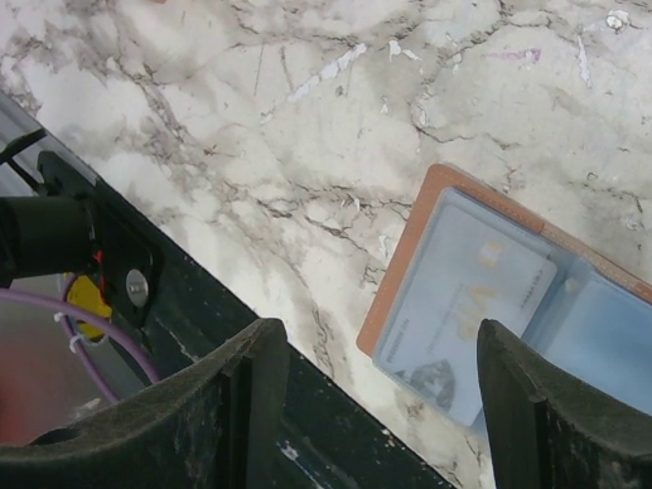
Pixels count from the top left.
the surface at column 473, row 209 compared to the surface at column 35, row 310, nearer	The surface at column 473, row 209.
depth to the surface at column 135, row 300	43.5 centimeters.
the surface at column 274, row 392 camera depth	13.5 centimeters.
lens-to-surface at column 521, row 124 distance	21.6 centimeters.
the surface at column 459, row 100 distance from viewpoint	23.5 centimeters.
